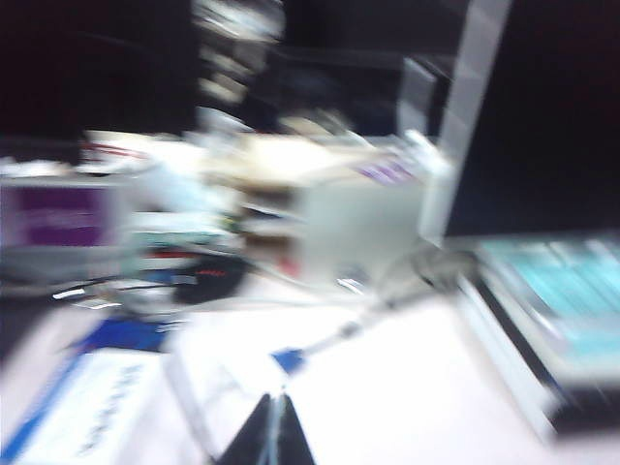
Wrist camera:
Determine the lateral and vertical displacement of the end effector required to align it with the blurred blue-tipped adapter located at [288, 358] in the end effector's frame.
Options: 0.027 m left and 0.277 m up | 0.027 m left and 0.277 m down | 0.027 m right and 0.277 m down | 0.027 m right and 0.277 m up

0.027 m left and 0.277 m down

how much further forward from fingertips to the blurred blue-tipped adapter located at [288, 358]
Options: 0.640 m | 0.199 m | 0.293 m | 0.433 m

0.293 m

